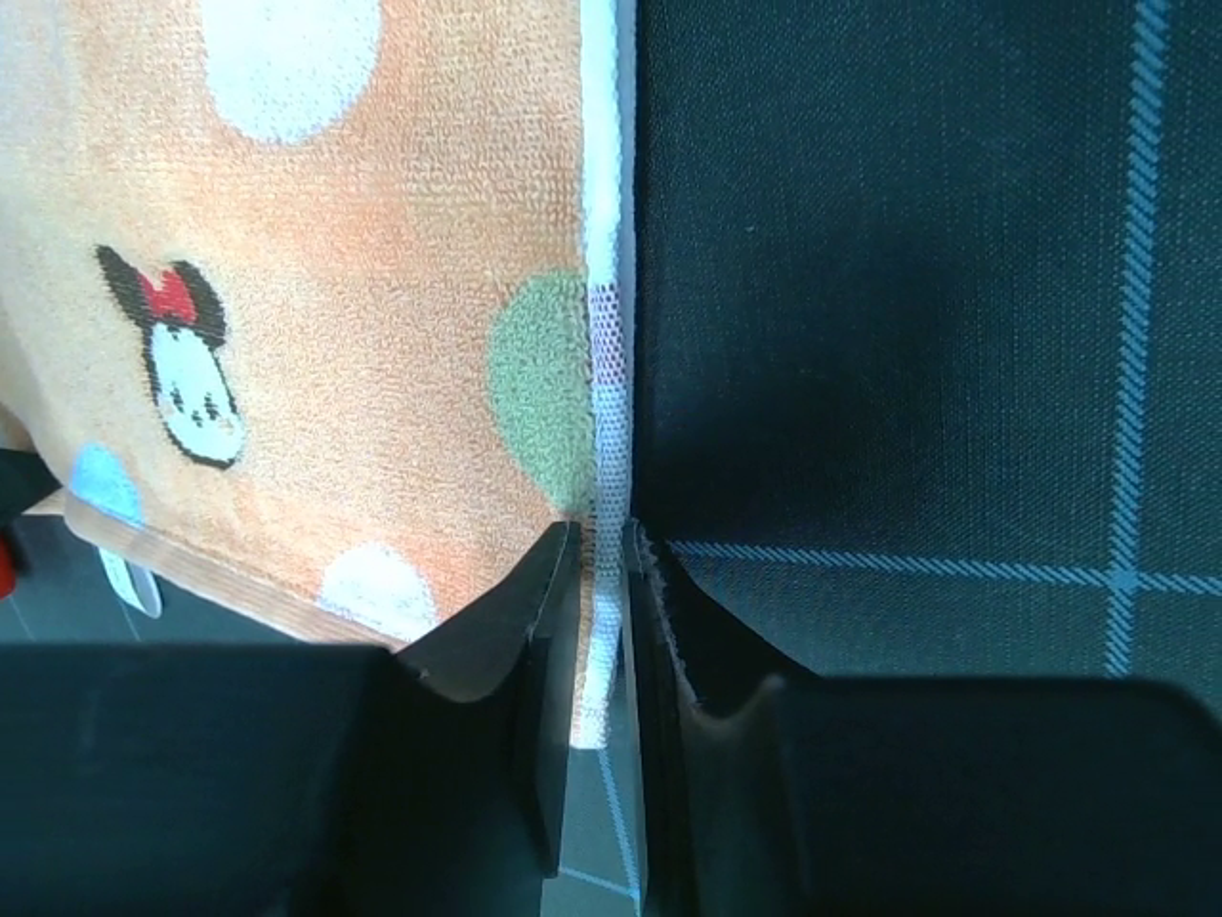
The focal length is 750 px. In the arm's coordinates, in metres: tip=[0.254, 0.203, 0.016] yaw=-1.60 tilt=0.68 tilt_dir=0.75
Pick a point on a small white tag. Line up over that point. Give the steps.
Small white tag: at (134, 583)
Where the gripper would land: (600, 547)
Gap right in the image ≈ -0.197 m
Gap up in the image ≈ -0.075 m
Image right, in the arm's axes = (cos(yaw), sin(yaw)) = (cos(-1.60), sin(-1.60)) = (-0.029, -1.000)
Image up, in the arm's axes = (-sin(yaw), cos(yaw)) = (1.000, -0.029)
Move = gap right · image right + gap up · image up = -0.197 · (-0.029, -1.000) + (-0.075) · (1.000, -0.029) = (-0.069, 0.199) m
New position = tip + move = (0.254, 0.203) + (-0.069, 0.199) = (0.185, 0.402) m
Length of the move = √((-0.069)² + 0.199²) = 0.211 m
Lined up already (within 0.02 m)? 0.211 ≥ 0.02, so no
